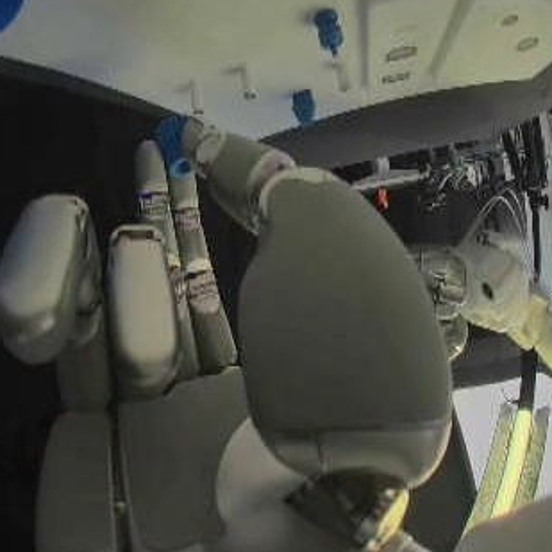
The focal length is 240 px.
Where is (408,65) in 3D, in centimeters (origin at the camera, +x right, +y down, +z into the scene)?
(11.2, -12.8, 14.7)

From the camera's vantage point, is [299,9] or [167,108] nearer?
[299,9]

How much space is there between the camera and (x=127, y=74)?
110 mm

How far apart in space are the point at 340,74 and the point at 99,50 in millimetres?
170

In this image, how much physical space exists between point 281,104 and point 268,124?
4.6 cm

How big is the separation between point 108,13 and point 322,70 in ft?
0.510

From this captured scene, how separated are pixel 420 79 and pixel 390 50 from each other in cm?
7.2

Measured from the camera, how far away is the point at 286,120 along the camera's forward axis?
25.1cm

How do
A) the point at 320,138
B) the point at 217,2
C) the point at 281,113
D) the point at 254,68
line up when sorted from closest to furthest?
the point at 217,2, the point at 254,68, the point at 281,113, the point at 320,138

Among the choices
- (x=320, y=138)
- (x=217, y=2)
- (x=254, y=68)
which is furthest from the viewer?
(x=320, y=138)

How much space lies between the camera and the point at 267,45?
0.122 m

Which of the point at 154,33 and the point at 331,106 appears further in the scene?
the point at 331,106

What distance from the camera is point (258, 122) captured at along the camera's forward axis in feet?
0.802

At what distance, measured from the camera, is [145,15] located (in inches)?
2.91

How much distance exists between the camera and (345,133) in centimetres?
33.8

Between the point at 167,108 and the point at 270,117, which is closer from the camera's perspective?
the point at 167,108

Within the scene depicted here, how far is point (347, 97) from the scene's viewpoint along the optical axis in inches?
8.42

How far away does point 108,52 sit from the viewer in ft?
0.283

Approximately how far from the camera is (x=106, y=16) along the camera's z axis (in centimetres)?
6.4

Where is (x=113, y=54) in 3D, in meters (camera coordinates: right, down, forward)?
(-0.090, -0.098, 0.089)

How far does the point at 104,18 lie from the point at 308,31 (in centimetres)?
11.5

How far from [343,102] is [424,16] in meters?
0.137

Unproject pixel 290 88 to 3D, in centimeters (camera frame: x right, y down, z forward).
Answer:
(1.6, -12.9, 18.2)
